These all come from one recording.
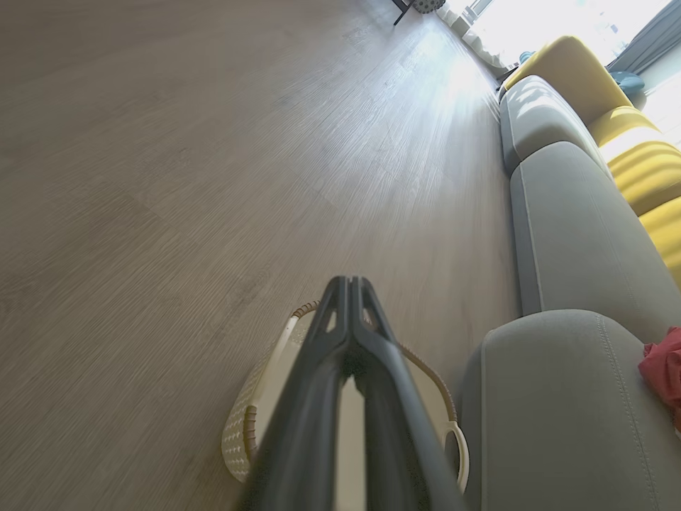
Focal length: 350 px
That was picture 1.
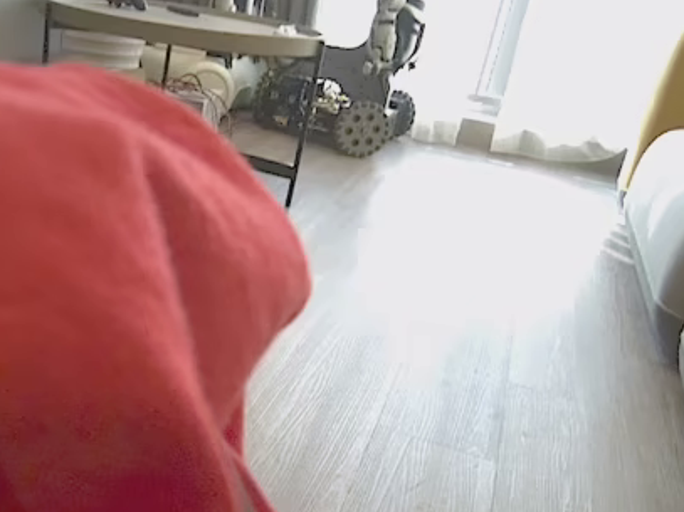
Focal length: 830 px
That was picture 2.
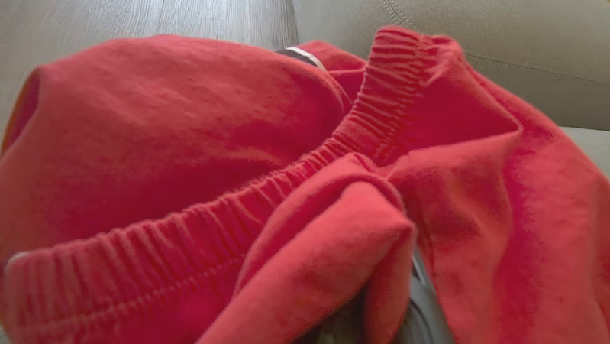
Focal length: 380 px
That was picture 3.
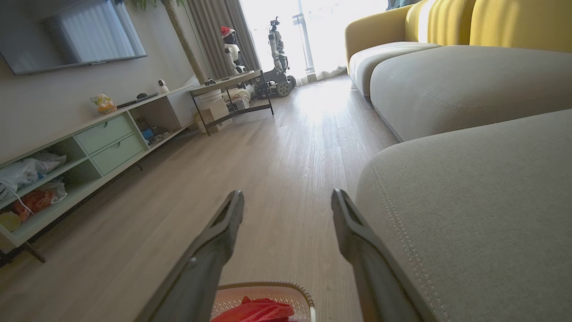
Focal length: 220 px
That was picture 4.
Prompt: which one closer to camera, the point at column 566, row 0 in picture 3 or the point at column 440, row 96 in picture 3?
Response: The point at column 440, row 96 in picture 3.

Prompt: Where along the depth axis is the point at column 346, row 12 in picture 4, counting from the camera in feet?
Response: About 11.0 ft.

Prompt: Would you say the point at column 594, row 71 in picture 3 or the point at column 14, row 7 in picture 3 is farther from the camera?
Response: The point at column 14, row 7 in picture 3.

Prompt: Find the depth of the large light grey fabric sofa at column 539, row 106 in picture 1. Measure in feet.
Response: About 6.2 ft.

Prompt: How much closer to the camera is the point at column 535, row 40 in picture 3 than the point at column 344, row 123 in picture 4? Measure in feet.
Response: 4.0 ft.

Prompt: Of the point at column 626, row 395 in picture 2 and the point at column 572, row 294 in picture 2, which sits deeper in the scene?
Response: The point at column 572, row 294 in picture 2.

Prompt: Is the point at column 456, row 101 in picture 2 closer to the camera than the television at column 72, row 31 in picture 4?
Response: No.

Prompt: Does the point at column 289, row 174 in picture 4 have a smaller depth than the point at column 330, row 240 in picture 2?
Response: Yes.

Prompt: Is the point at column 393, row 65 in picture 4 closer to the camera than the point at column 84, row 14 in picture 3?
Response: No.

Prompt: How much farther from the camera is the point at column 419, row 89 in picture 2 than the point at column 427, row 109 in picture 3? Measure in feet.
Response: 12.8 ft.

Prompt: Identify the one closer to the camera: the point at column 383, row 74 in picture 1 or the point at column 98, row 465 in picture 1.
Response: The point at column 98, row 465 in picture 1.

